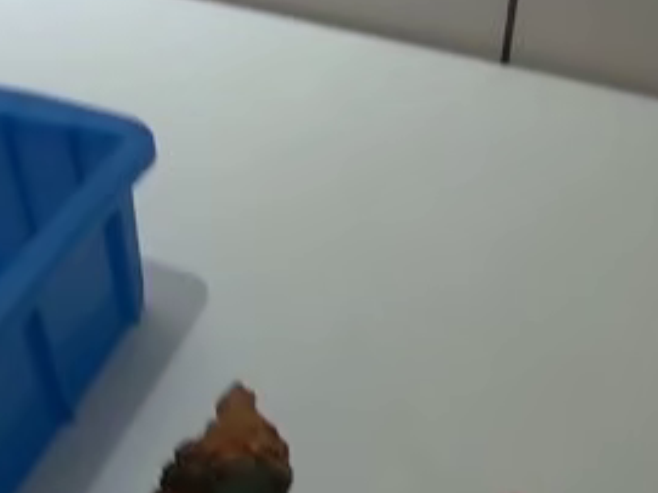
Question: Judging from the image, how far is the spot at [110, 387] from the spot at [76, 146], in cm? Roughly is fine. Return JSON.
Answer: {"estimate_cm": 8}

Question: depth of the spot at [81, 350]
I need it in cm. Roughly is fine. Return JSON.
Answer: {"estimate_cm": 31}

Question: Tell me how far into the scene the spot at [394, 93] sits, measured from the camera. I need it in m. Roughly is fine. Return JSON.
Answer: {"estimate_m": 0.47}

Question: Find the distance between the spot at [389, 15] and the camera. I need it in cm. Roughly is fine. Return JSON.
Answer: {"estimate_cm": 52}

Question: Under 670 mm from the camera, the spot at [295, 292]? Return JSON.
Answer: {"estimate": true}

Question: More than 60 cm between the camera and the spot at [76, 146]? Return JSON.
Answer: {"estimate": false}

